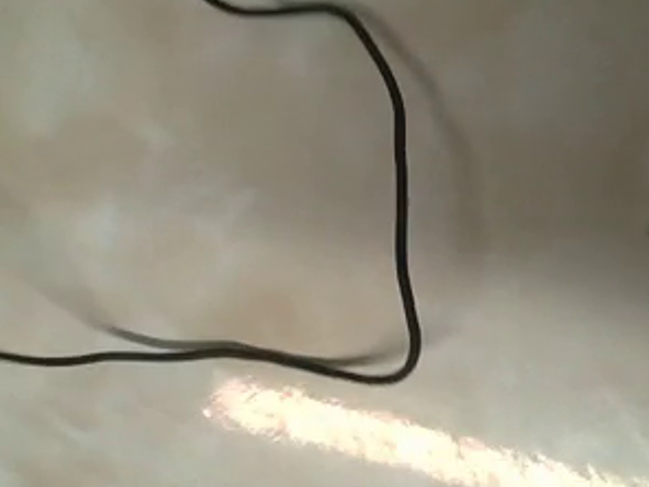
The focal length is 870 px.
Question: What depth does the camera see the surface at [82, 97] at?
(A) 26.3 cm
(B) 11.3 cm
(C) 17.2 cm
Answer: C

Question: What depth would a depth sensor at the camera report for the surface at [97, 117]?
(A) 45.8 cm
(B) 28.0 cm
(C) 17.2 cm
Answer: C

Question: Which one is farther, camera-wise: the surface at [555, 286] or the surface at [99, 345]?
(A) the surface at [555, 286]
(B) the surface at [99, 345]
Answer: B

Question: which is nearer, the surface at [73, 479] or the surface at [356, 472]
(A) the surface at [356, 472]
(B) the surface at [73, 479]
Answer: A

